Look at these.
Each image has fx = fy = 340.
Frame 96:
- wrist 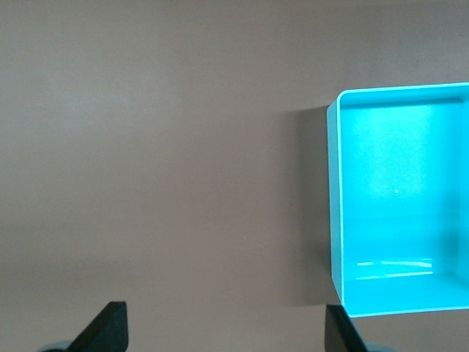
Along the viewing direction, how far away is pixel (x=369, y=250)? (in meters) That's 0.559 m.
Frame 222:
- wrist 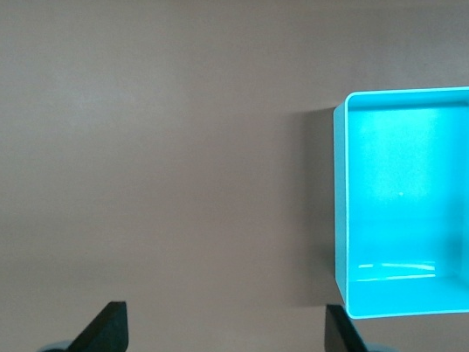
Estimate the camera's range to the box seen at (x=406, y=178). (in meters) Its depth is about 0.544 m.
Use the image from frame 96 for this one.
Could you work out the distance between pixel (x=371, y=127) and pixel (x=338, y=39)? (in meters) They're about 0.146 m apart.
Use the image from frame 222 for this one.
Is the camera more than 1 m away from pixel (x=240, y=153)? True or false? False
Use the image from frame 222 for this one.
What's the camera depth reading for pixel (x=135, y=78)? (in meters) The camera is 0.544 m from pixel (x=135, y=78).
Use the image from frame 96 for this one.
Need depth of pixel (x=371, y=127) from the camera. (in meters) 0.536 m or so.
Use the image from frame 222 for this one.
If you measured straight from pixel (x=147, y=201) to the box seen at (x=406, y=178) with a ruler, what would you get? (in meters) Best guess: 0.431 m.
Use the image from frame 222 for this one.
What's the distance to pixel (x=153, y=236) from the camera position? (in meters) Approximately 0.573 m.
